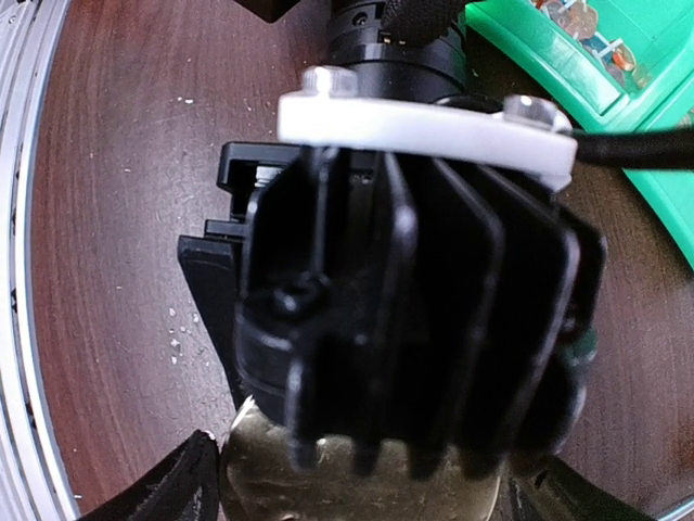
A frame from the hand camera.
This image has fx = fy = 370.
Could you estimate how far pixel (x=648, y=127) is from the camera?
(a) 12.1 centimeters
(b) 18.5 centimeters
(a) 12.1 centimeters

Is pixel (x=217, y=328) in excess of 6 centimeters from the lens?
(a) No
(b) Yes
(b) Yes

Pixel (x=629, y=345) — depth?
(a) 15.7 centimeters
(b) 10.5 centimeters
(a) 15.7 centimeters

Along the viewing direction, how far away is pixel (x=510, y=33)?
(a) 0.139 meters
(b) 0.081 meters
(a) 0.139 meters

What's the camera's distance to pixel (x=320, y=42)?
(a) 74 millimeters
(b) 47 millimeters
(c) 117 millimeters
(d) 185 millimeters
(d) 185 millimeters

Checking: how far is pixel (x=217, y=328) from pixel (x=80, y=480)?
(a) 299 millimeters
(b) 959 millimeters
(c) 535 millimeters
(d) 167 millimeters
(d) 167 millimeters

